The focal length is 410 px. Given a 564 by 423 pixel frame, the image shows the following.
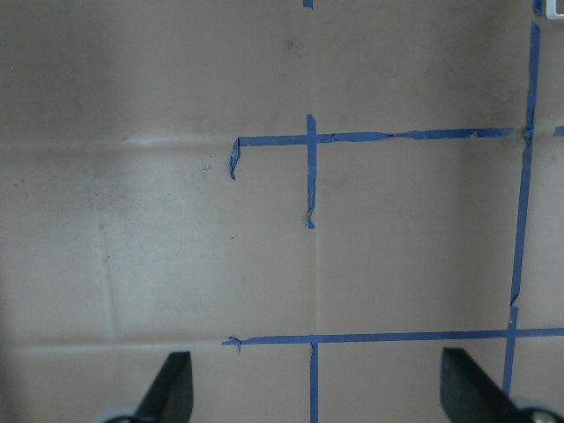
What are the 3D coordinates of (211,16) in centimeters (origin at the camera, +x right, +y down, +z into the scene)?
(-7.6, -20.4, 42.9)

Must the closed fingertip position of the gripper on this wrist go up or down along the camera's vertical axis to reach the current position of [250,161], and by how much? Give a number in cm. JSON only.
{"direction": "up", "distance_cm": 11.3}

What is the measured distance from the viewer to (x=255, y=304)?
19.41 inches

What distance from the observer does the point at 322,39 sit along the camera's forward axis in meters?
0.433

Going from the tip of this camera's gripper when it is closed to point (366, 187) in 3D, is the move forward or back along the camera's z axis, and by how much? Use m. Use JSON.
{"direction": "forward", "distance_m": 0.304}

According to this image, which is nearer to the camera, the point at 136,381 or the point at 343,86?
the point at 343,86

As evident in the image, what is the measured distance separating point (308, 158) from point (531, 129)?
24.7 cm

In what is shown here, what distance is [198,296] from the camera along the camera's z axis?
49.1 cm

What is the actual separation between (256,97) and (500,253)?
332 millimetres

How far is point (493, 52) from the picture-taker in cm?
43.4

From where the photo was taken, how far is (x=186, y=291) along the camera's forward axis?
1.608 ft

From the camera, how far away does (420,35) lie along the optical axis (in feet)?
1.415

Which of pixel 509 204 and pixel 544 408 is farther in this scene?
pixel 544 408

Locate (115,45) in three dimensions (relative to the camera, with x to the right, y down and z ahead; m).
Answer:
(-0.179, -0.177, 0.435)

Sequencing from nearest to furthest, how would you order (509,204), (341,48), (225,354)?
(341,48) < (509,204) < (225,354)

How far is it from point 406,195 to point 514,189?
0.121m

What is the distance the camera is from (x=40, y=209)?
0.471 metres

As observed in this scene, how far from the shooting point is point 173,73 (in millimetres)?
440

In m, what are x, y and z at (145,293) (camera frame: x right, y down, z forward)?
(-0.165, 0.098, 0.491)

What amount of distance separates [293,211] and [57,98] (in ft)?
0.943

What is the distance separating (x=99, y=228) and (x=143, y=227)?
5.1 cm

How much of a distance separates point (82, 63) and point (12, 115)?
0.324 ft

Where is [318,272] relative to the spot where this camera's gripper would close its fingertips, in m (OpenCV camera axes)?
(0.029, 0.015, 0.324)

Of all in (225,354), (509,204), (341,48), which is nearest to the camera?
(341,48)

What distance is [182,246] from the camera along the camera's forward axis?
0.479 m

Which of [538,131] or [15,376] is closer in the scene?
[538,131]

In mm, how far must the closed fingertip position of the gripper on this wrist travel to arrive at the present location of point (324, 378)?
385
